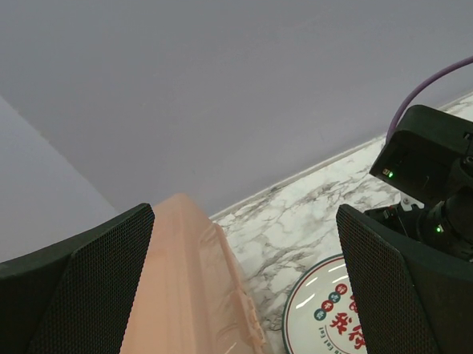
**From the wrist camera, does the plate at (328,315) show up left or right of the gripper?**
right

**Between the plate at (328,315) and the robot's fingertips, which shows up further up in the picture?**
The robot's fingertips.

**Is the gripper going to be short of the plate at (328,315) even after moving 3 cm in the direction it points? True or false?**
True.

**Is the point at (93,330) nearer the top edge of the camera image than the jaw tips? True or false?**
False.

